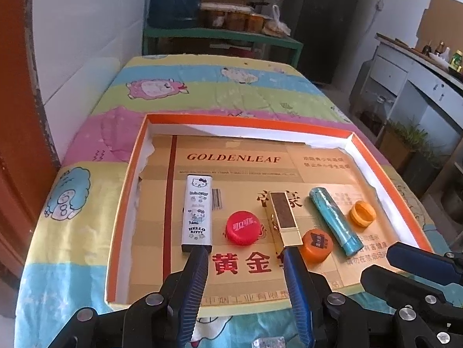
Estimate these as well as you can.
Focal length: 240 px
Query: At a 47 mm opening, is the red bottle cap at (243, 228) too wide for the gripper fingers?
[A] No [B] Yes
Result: A
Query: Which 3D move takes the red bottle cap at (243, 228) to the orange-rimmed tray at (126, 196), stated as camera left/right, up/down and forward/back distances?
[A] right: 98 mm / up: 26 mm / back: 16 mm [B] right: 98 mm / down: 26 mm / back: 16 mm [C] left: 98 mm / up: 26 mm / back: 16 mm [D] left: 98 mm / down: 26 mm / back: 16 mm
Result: C
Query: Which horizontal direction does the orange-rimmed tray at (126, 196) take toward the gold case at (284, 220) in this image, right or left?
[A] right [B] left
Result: A
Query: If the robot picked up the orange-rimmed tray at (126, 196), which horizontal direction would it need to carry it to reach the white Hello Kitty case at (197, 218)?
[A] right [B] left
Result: A
